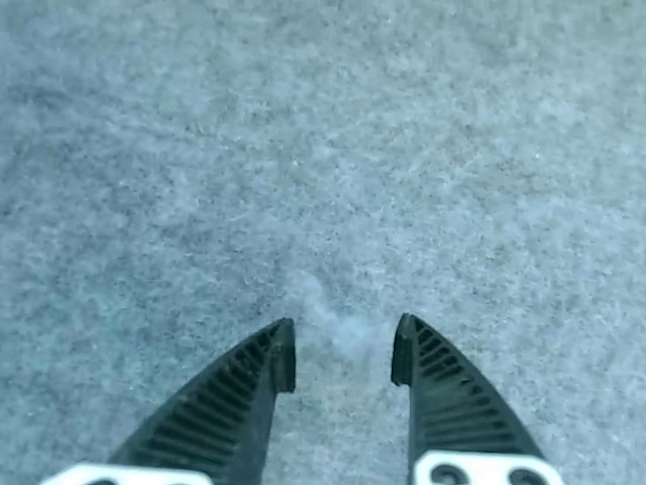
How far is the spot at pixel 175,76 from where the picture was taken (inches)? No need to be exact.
6in
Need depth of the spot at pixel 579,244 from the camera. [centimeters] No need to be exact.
16cm
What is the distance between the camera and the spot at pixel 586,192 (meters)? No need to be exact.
0.17m
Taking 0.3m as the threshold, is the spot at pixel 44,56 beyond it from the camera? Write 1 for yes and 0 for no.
0
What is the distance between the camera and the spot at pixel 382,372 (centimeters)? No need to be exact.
15cm
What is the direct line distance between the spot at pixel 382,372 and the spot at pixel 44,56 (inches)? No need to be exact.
6in
